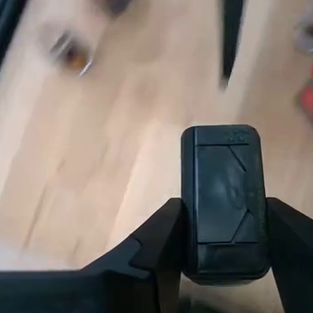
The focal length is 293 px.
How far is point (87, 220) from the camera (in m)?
0.325
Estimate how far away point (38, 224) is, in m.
0.329
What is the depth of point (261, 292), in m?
0.297
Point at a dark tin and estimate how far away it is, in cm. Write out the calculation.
Pixel: (224, 198)
Edge pixels: (221, 126), (227, 283)
Size in pixels = sqrt((227 - 221)^2 + (283 - 126)^2) = 157 px
True size ≈ 5.5 cm
Depth = focal length * true size / size in pixels = 293 * 5.5 / 157 = 10.3 cm
